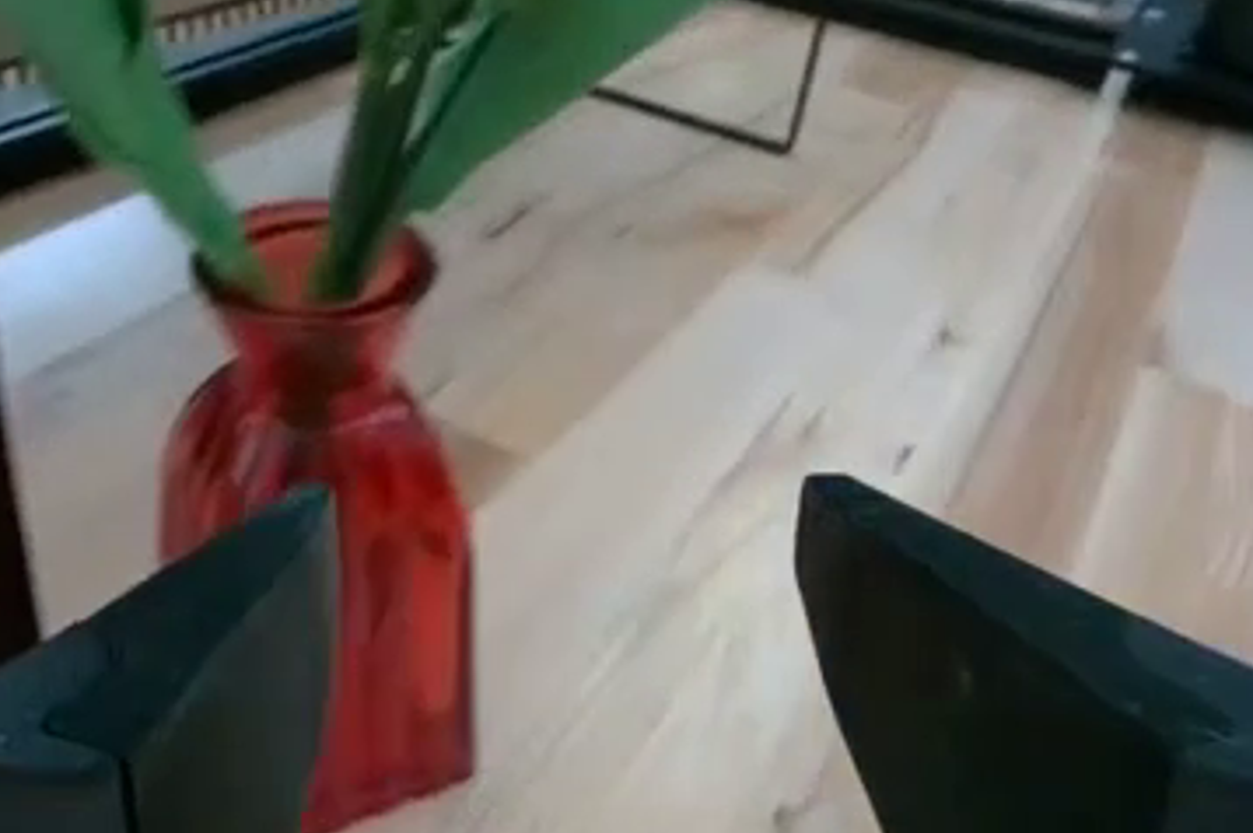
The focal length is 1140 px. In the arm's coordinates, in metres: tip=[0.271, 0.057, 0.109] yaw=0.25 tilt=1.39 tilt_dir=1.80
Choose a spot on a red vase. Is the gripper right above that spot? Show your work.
Red vase: at (400, 589)
Going straight down, the gripper lands: below the image
Gap right in the image: about -0.015 m
Gap up in the image: about 0.055 m
Image right, in the arm's axes = (cos(yaw), sin(yaw)) = (cos(0.25), sin(0.25)) = (0.969, 0.247)
Image up, in the arm's axes = (-sin(yaw), cos(yaw)) = (-0.247, 0.969)
Move = gap right * image right + gap up * image up = -0.015 * (0.969, 0.247) + 0.055 * (-0.247, 0.969) = (-0.028, 0.050) m
Target = tip + move = (0.271, 0.057) + (-0.028, 0.050) = (0.243, 0.107) m
Distance to move = sqrt((-0.028)^2 + 0.050^2) = 0.057 m
Lined up (within 0.02 m)? 0.057 >= 0.02, so no
